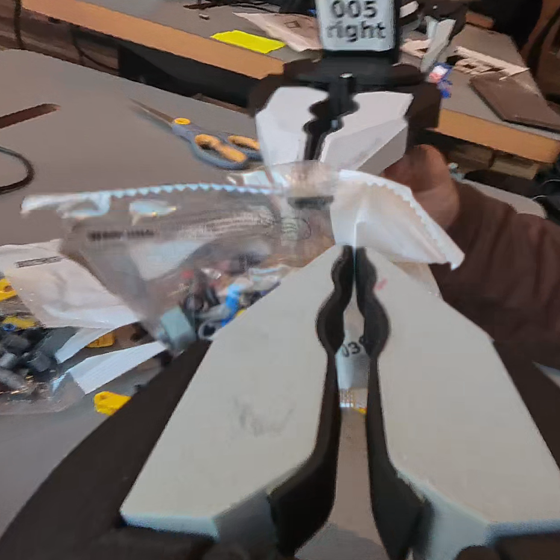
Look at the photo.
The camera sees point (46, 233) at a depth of forty centimetres.
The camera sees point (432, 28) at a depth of eighty-one centimetres.
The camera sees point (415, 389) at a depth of eight centimetres.
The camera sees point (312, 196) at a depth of fourteen centimetres.
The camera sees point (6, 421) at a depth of twenty-six centimetres.
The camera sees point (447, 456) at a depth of seven centimetres.
